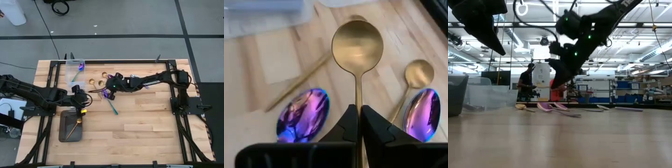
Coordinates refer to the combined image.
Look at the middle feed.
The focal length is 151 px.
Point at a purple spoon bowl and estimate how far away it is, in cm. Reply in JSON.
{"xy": [302, 115], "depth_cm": 14.0}
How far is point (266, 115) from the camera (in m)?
0.16
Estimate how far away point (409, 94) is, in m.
0.20
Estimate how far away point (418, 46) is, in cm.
24.1
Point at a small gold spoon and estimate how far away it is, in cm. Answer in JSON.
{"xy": [418, 74], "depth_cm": 20.8}
